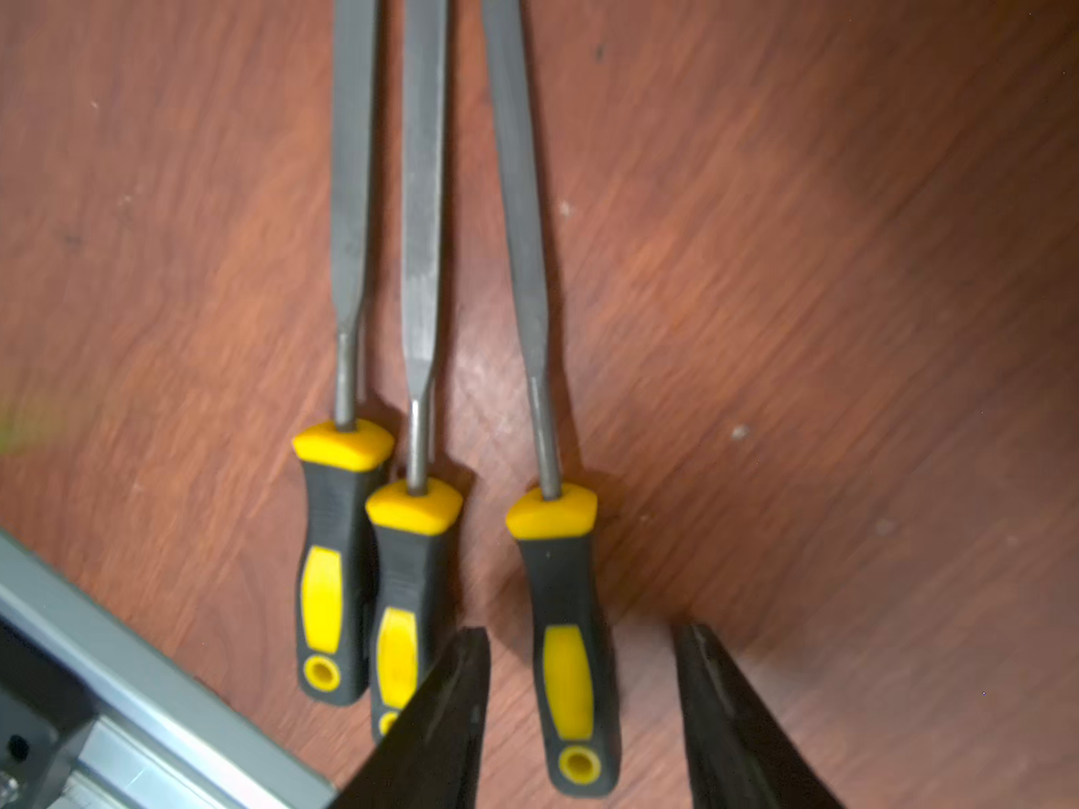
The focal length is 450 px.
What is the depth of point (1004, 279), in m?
0.07
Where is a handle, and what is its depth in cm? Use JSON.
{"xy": [340, 459], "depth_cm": 8.6}
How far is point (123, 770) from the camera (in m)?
0.13
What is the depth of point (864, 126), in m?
0.07
